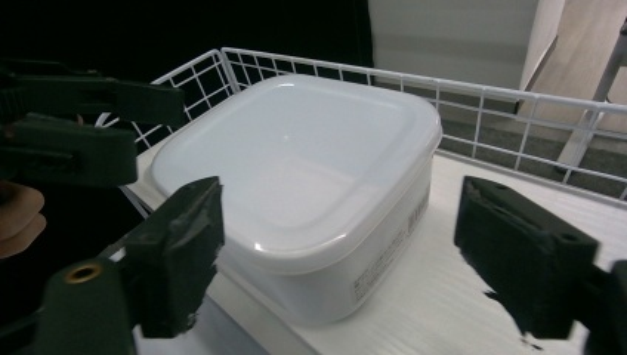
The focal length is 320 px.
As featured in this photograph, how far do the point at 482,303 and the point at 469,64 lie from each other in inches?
65.88

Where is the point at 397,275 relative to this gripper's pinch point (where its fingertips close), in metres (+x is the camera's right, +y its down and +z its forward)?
(0.033, 0.043, 0.049)

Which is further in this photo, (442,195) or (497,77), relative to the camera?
(497,77)

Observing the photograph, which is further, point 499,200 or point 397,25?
point 397,25

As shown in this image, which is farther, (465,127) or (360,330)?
(465,127)

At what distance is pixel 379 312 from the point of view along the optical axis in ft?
0.487

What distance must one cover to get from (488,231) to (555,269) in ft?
0.058

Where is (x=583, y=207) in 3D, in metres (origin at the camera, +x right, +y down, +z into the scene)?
(0.144, 0.016, 0.170)

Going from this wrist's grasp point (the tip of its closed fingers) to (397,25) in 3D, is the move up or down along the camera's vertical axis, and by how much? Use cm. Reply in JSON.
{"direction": "up", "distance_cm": 77.1}

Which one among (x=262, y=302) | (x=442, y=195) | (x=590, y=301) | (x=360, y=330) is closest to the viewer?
(x=590, y=301)

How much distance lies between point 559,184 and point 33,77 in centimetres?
30.0

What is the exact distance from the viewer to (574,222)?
0.165 m

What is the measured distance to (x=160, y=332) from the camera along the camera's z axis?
6.7 cm

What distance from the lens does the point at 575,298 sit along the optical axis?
0.213ft

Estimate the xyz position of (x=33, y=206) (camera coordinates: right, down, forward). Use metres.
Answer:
(-0.171, 0.018, 0.195)

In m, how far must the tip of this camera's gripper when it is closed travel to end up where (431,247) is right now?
0.084

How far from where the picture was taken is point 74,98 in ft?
0.610

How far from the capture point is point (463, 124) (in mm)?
1533

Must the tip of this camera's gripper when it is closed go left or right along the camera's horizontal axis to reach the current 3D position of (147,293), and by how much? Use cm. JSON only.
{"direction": "left", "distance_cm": 4.2}

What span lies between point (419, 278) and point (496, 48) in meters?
1.618

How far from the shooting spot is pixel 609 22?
1.935 m

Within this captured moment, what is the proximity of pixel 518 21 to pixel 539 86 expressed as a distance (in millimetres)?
457

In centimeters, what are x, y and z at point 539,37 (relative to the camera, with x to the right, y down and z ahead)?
(102.7, -63.4, 144.9)

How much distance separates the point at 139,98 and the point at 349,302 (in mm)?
174

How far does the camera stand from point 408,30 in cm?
160.0

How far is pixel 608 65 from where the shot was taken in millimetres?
1214

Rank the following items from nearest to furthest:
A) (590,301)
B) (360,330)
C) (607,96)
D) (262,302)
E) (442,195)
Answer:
1. (590,301)
2. (360,330)
3. (262,302)
4. (442,195)
5. (607,96)
